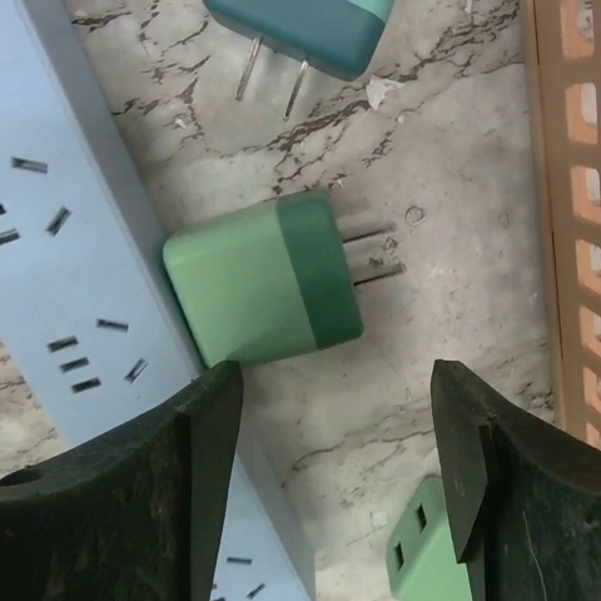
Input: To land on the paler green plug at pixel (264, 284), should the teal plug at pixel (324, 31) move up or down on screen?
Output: Down.
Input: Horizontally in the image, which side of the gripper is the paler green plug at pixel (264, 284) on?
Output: Left.
